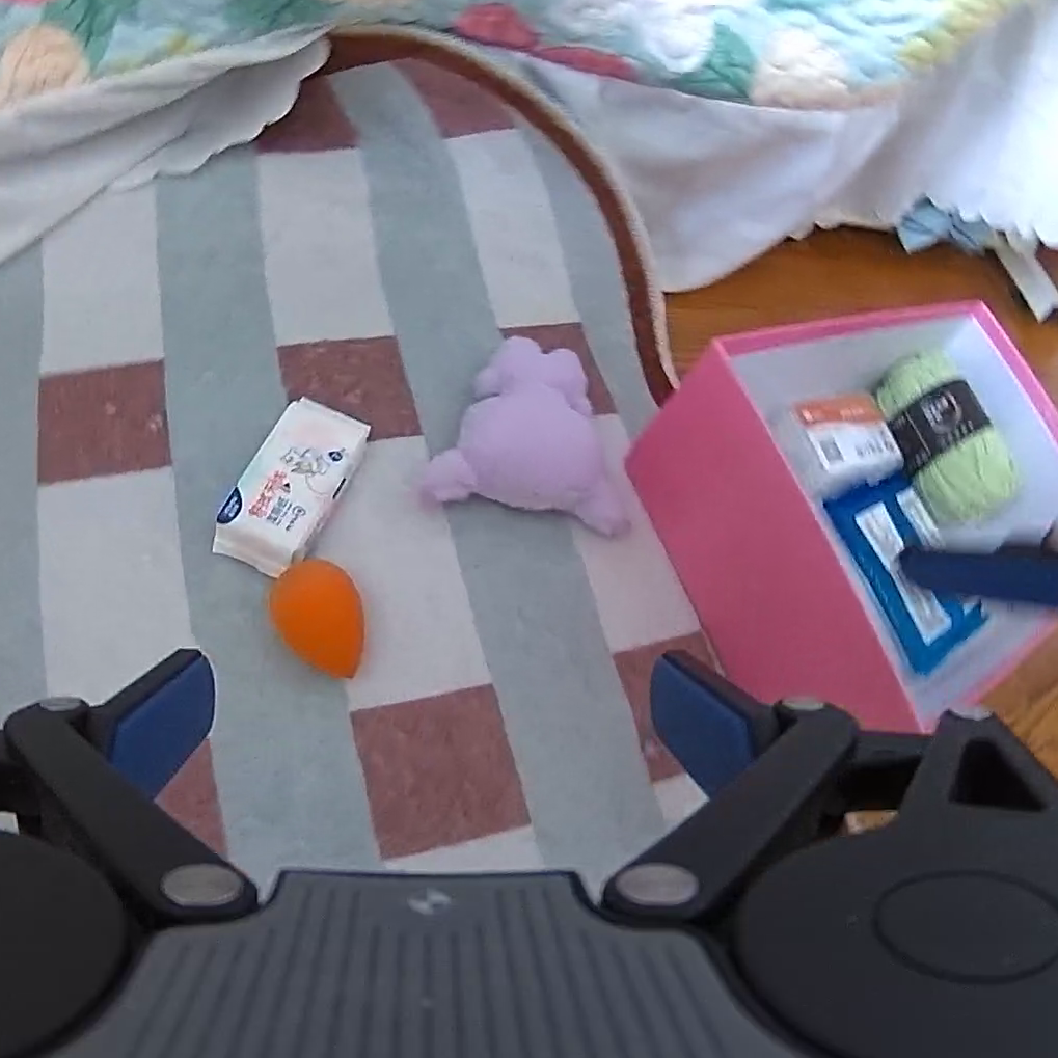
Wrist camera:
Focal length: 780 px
To tow the pink box at (793,624) closer to the centre of the photo, which side of it should the rope be tied to, left or right?
=> left
Which of the purple plush toy at (529,445) or the orange egg-shaped sponge at (315,605) does not have the other one to its right, from the camera's view?
=> the purple plush toy
If this image were projected onto a thin translucent screen, which side of the orange egg-shaped sponge at (315,605) would the purple plush toy at (529,445) seem to be on, right or left, to someone standing behind the screen?
=> left
